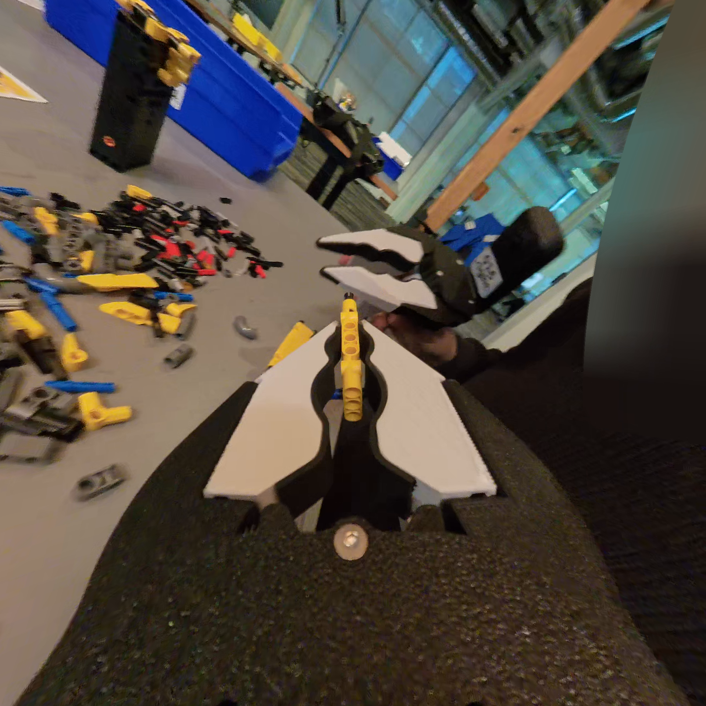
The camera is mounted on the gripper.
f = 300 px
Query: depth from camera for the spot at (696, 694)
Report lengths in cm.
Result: 11.0 centimetres.
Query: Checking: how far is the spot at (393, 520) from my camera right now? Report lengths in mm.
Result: 219 millimetres.
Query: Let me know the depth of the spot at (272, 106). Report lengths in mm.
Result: 391 millimetres.
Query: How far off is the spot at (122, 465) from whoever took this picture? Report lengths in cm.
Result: 13.0 centimetres.
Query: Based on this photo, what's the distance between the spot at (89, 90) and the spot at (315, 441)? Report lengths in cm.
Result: 47.7 centimetres.
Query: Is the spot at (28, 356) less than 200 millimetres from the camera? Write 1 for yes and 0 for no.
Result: 1
